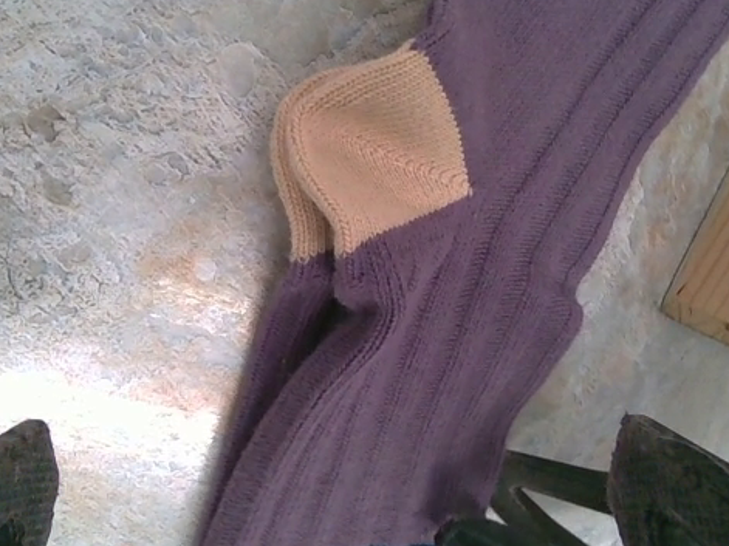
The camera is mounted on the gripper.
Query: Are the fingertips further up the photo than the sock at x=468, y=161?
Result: No
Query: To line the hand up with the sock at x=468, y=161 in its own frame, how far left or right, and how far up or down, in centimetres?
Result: 3.1 cm right and 2.6 cm up
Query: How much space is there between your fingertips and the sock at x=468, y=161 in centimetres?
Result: About 7.4 cm
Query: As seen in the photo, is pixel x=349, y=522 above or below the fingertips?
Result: Below
